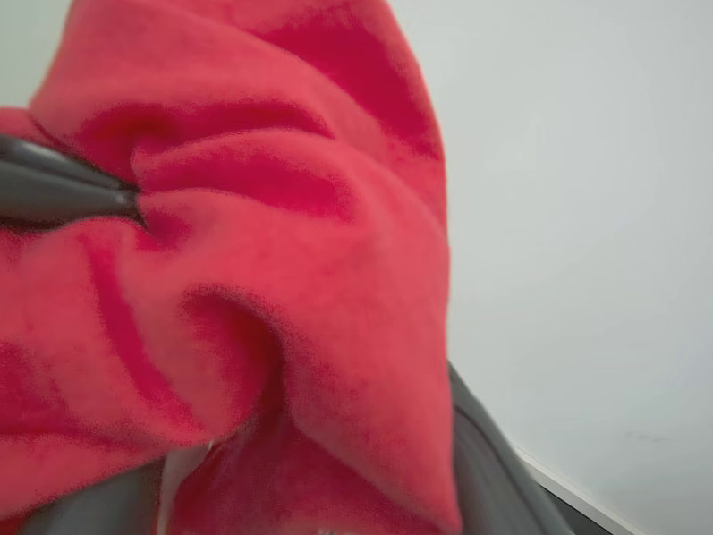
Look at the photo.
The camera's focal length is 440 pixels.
Depth to the surface at (564, 216), please. Use centimeters. Answer in a sentence.
The range from the camera to the surface at (564, 216) is 58.9 centimeters.
Depth to the surface at (691, 14), please. Use centimeters. Answer in a sentence.
The range from the camera to the surface at (691, 14) is 47.3 centimeters.
Depth to the surface at (505, 1), please. Use centimeters. Answer in a sentence.
The range from the camera to the surface at (505, 1) is 56.4 centimeters.
Depth to the surface at (710, 162), please. Use centimeters. Answer in a sentence.
The range from the camera to the surface at (710, 162) is 49.4 centimeters.
Depth to the surface at (599, 273), please. Use centimeters. Answer in a sentence.
The range from the camera to the surface at (599, 273) is 58.2 centimeters.
Depth to the surface at (538, 109), please. Use centimeters. Answer in a sentence.
The range from the camera to the surface at (538, 109) is 57.6 centimeters.
